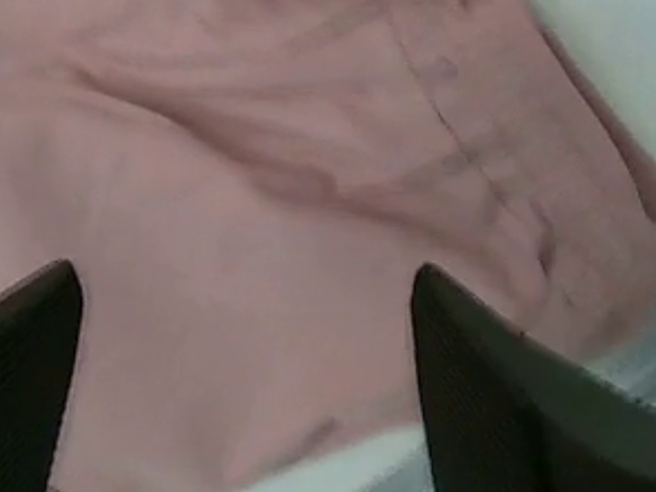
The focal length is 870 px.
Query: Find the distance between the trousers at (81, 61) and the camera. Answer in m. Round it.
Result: Its depth is about 0.37 m.
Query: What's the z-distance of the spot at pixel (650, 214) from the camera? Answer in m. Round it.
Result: That's 0.34 m.
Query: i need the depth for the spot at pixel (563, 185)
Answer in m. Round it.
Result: 0.35 m, roughly.
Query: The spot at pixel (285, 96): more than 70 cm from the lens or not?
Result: no
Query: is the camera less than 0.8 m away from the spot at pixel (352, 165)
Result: yes
